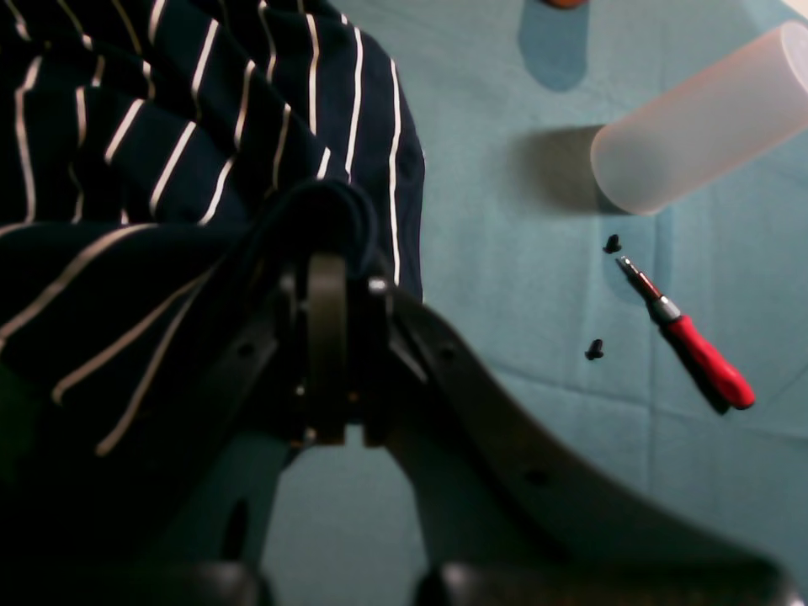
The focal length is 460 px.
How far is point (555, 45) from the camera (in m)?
0.39
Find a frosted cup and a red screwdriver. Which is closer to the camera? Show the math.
Frosted cup: pixel (714, 117), depth ≈ 29.6 cm
Red screwdriver: pixel (690, 337), depth ≈ 35.8 cm
Compare the depths: 29.6 < 35.8
Closer to the camera: frosted cup
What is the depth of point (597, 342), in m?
0.34
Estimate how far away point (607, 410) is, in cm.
33.2
